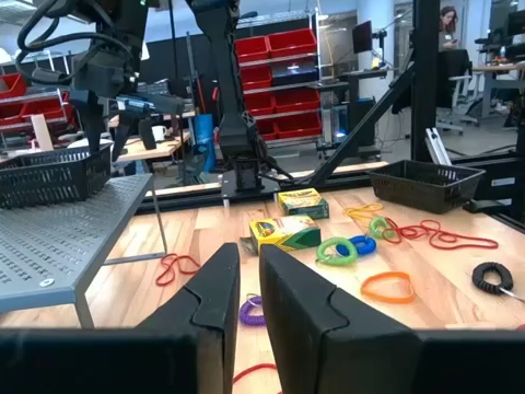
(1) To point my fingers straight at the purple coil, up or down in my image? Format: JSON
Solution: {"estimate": "down"}
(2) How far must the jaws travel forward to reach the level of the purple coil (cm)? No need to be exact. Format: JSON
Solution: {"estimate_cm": 23}
